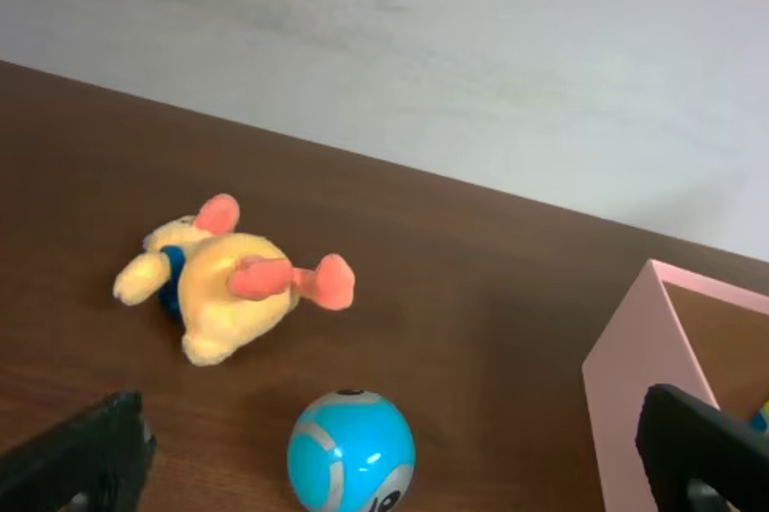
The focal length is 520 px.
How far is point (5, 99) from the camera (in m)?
0.501
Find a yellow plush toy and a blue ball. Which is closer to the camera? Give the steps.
Yellow plush toy: at (224, 278), depth ≈ 27.6 cm
Blue ball: at (351, 443), depth ≈ 21.5 cm
Compare the depths: 21.5 < 27.6
Closer: blue ball
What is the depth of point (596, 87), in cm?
56.5
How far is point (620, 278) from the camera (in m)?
0.520
